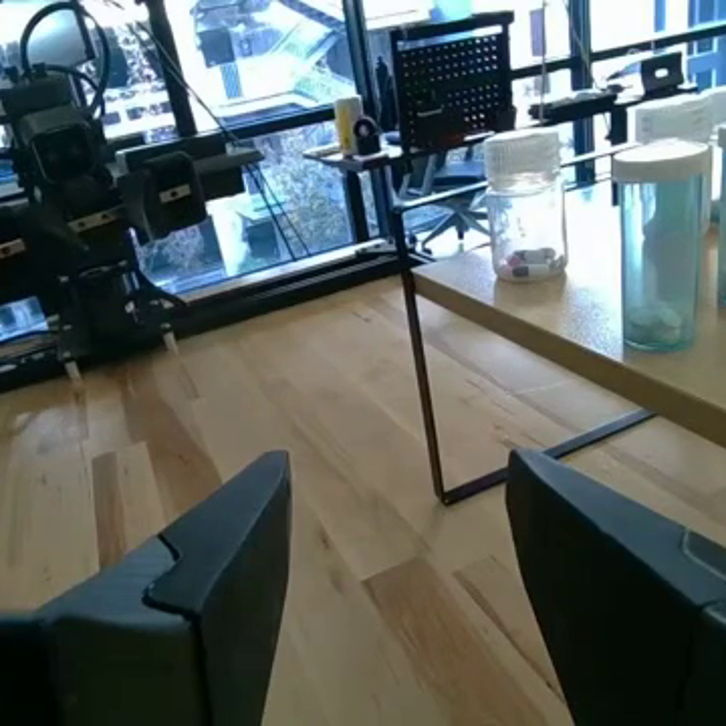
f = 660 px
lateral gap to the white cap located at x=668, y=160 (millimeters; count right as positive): 80
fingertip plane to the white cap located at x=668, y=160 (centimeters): 9.8
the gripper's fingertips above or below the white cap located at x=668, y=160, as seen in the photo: below
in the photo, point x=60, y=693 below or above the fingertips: below
